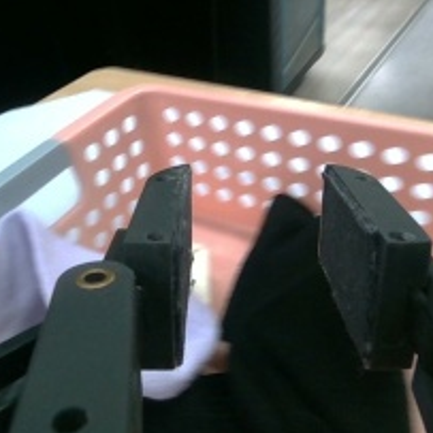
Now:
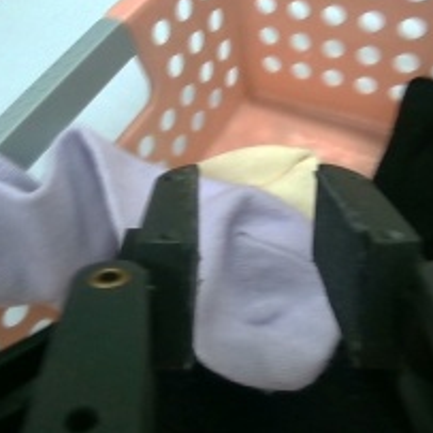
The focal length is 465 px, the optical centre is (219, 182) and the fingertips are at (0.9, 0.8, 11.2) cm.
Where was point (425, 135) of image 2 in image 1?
[280, 234]
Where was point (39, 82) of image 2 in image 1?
out of view
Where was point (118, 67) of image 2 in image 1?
[55, 173]
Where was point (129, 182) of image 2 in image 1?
[55, 256]
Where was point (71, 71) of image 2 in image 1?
[21, 171]
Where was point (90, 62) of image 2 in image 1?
[36, 167]
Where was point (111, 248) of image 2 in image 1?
[35, 303]
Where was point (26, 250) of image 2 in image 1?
out of view
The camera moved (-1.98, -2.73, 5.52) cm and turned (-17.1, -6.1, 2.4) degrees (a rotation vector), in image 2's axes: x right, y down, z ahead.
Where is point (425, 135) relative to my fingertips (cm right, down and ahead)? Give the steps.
Same point in image 1: (280, 234)
Lens distortion: small
Corrected for the turn = (280, 234) rotated by (17.1, 6.1, -2.4) degrees = (332, 90)
Disparity in x = 332 − 425 = -93 px
Pixels from centre = 332 − 219 = 113 px
Depth = (focal length × move right − pixels from centre × move ahead) / disparity = (465 × (-1.98) − 113 × 5.52) / (-93) = (-920.7 − 623.76) / (-93) = -1544.46 / (-93) = 16.6 cm
Right of the camera = (x − centre x) × depth / focal length = (425 − 219) × 16.6 / 465 = 7.4 cm
Down from the camera = (y − centre y) × depth / focal length = (135 − 182) × 16.6 / 465 = -1.7 cm
From the fingertips = (right, down, depth) − fingertips = (7.4, -1.7, 16.6) − (0.9, 0.8, 11.2) = (6.5, -2.5, 5.4) cm
Would the fingertips close on that exact spot? no
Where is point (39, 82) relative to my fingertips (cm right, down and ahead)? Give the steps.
Same point in image 1: out of view, so can't triangulate
Estimated depth ≈ 14.5 cm
Right of the camera = (x − centre x) × depth / focal length = (39 − 219) × 14.5 / 465 = -5.6 cm
Down from the camera = (y − centre y) × depth / focal length = (82 − 182) × 14.5 / 465 = -3.1 cm
From the fingertips = (right, down, depth) − fingertips = (-5.6, -3.1, 14.5) − (0.9, 0.8, 11.2) = (-6.5, -3.9, 3.3) cm
Would the fingertips close on that exact spot? no
